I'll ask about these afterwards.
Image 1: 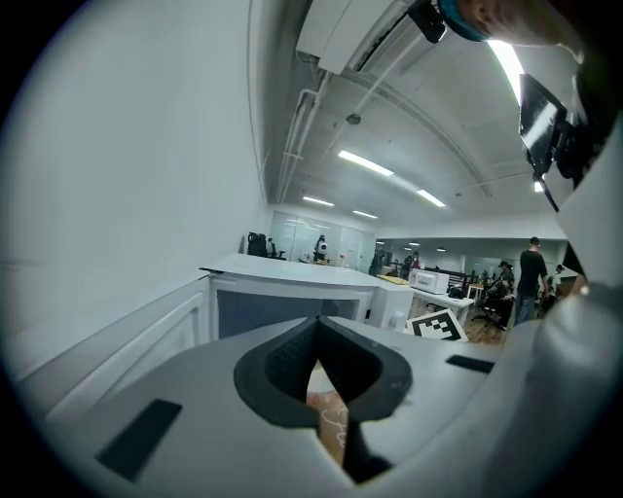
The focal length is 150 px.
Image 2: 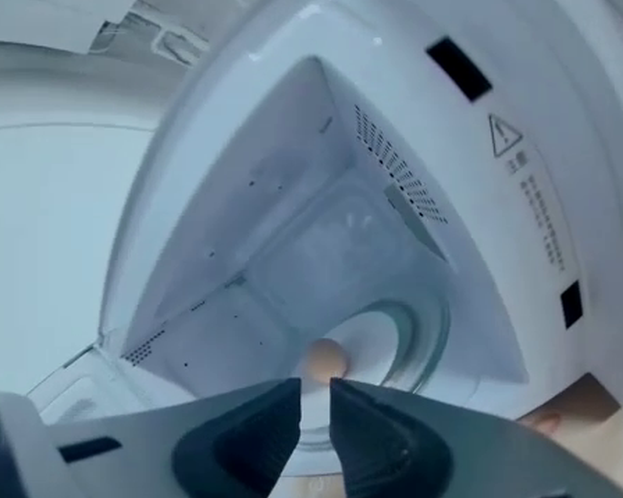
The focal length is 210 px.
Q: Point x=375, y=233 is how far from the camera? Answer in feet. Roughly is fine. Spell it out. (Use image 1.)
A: Eighteen feet
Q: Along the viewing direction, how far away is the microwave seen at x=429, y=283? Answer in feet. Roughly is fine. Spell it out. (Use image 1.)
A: Five feet
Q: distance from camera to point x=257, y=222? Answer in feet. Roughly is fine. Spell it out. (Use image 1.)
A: Eleven feet
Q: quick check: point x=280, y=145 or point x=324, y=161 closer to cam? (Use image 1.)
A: Point x=280, y=145
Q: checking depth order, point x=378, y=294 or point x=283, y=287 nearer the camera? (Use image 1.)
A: Point x=283, y=287
